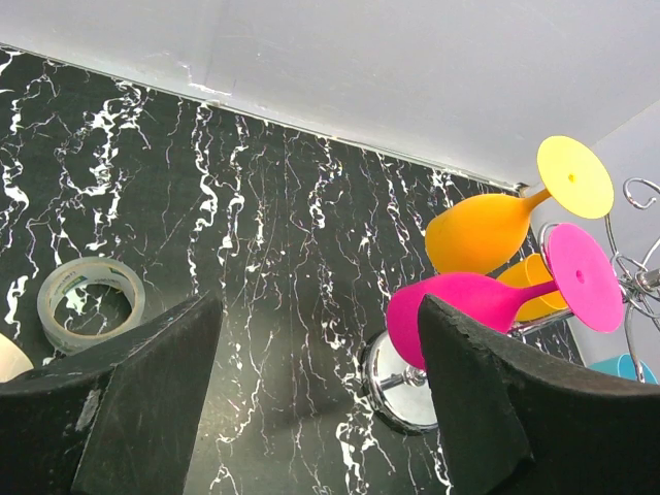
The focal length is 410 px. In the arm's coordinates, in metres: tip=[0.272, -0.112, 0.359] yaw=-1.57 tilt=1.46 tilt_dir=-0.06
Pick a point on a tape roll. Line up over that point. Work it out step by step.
Tape roll: pixel (80, 272)
Where the gripper would land: (171, 431)
Gap right in the image: about -0.124 m
Gap up in the image: about 0.138 m
Image right, in the arm's axes = (cos(yaw), sin(yaw)) = (cos(-1.57), sin(-1.57)) = (0.001, -1.000)
Image up, in the arm's axes = (-sin(yaw), cos(yaw)) = (1.000, 0.001)
Move = gap right * image right + gap up * image up = -0.124 * (0.001, -1.000) + 0.138 * (1.000, 0.001) = (0.138, 0.124) m
New position = tip + move = (0.272, -0.112) + (0.138, 0.124) = (0.410, 0.012) m
Length of the move = sqrt(0.138^2 + 0.124^2) = 0.186 m
Lined up to begin with (within 0.02 m)? 0.186 >= 0.02, so no
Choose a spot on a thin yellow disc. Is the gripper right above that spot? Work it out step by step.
Thin yellow disc: pixel (573, 174)
Where the gripper would land: (171, 431)
Gap right in the image: about 0.230 m
Gap up in the image: about 0.164 m
Image right, in the arm's axes = (cos(yaw), sin(yaw)) = (cos(-1.57), sin(-1.57)) = (0.001, -1.000)
Image up, in the arm's axes = (-sin(yaw), cos(yaw)) = (1.000, 0.001)
Move = gap right * image right + gap up * image up = 0.230 * (0.001, -1.000) + 0.164 * (1.000, 0.001) = (0.164, -0.230) m
New position = tip + move = (0.272, -0.112) + (0.164, -0.230) = (0.436, -0.342) m
Length of the move = sqrt(0.164^2 + (-0.230)^2) = 0.282 m
Lined up (within 0.02 m)? 0.282 >= 0.02, so no
